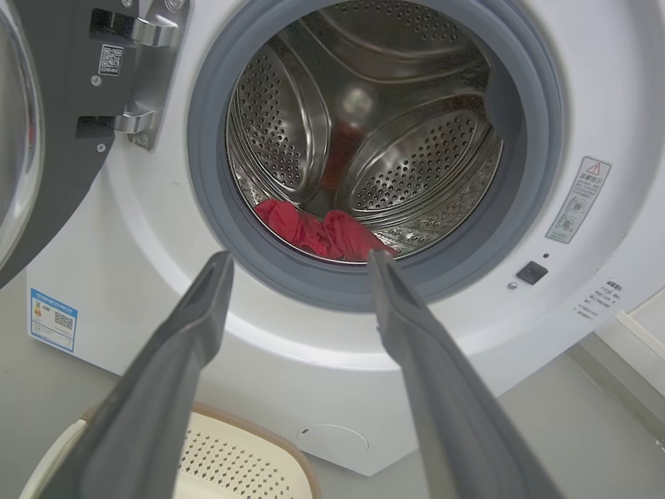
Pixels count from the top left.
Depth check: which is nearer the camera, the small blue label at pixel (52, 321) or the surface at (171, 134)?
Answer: the surface at (171, 134)
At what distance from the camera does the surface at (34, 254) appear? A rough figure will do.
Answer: 27 cm
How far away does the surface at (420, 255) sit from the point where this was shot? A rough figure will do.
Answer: 43 cm
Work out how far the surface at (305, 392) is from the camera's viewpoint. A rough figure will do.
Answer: 48 cm
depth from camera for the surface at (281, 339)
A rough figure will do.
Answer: 45 cm
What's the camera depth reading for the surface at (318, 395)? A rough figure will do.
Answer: 48 cm
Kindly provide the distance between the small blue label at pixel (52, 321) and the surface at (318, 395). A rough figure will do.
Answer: 39 cm
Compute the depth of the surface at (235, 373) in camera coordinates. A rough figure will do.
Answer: 47 cm
